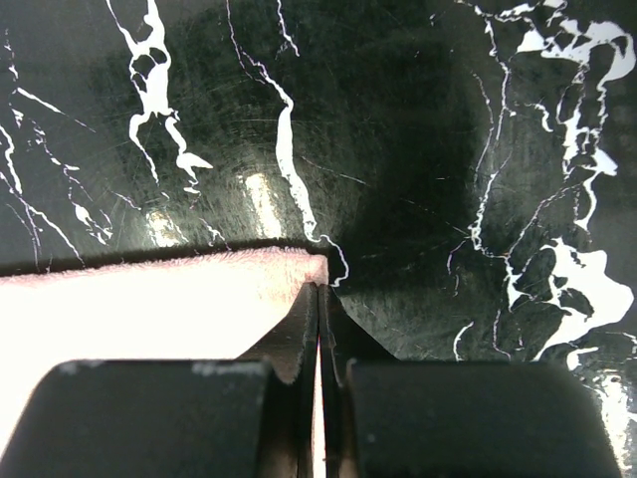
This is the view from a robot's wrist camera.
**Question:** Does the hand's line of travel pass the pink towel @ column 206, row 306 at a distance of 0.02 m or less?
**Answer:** no

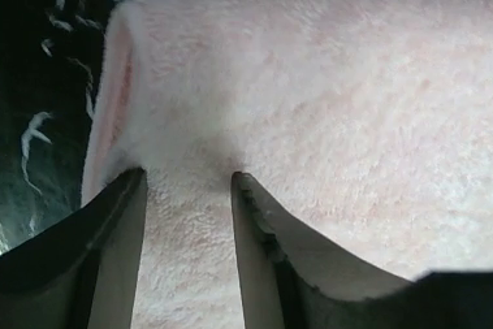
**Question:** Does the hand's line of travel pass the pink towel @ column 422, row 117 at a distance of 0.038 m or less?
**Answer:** no

